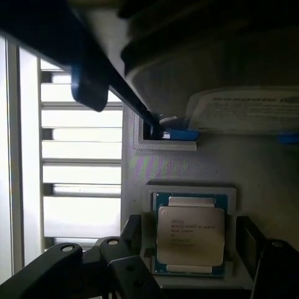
closest to cam between the spot at pixel x=74, y=126 and the cpu at pixel x=190, y=234? -> The cpu at pixel x=190, y=234 is closer.
Has the spot at pixel x=79, y=275 got more than 40 millimetres of space between it and the camera? -> yes
Tell me how far into the scene the spot at pixel x=131, y=289 sits, measured from the camera. Answer in millimeters. -> 69 millimetres.
Depth-wise, which is further back, the spot at pixel x=289, y=197 or the spot at pixel x=50, y=105? -> The spot at pixel x=50, y=105 is further away.
